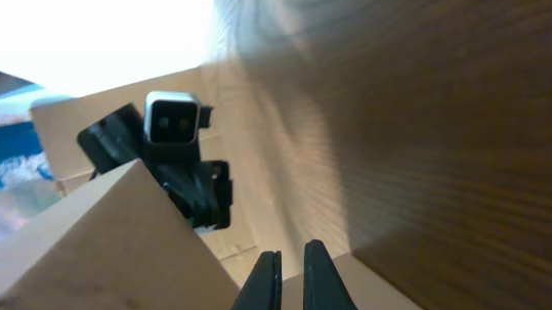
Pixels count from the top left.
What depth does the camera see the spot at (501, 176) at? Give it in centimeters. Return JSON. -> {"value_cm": 11.9}
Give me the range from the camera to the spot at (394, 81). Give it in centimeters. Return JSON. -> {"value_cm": 15.9}
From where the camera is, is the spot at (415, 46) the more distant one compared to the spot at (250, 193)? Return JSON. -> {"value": false}
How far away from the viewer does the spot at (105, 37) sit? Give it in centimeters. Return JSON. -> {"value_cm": 54.9}
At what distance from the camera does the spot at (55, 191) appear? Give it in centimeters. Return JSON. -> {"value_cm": 96.7}
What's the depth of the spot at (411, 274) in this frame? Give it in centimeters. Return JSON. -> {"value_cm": 20.1}
